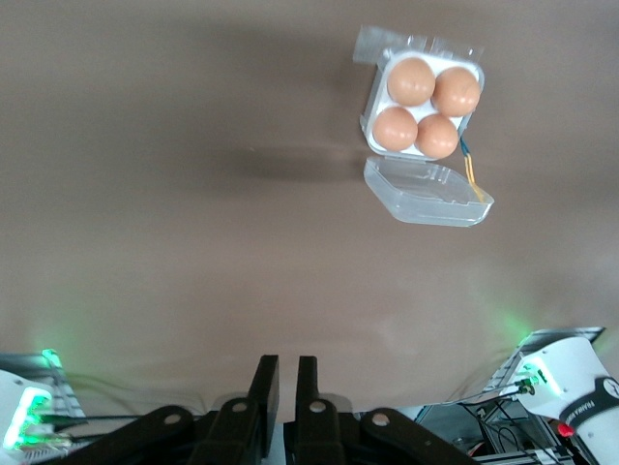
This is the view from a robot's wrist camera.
- Measure the straight-line distance from the open lid seen at (428,196) to point (140,303).
- About 39.8 centimeters, straight-line.
- How far is point (212,251) located from point (176,59)?
- It comes to 22.4 centimeters.
- quick check: the box or point (52,391) closer to cam?
- Closer: the box
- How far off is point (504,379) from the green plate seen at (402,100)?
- I can't find the green plate in this picture.
- Give a pixel on an egg, and its distance along the optical axis in cm.
- (410,81), 33.1 centimeters
- So how far away from us is point (452,249) in this picture?
- It's roughly 55.1 centimeters from the lens.
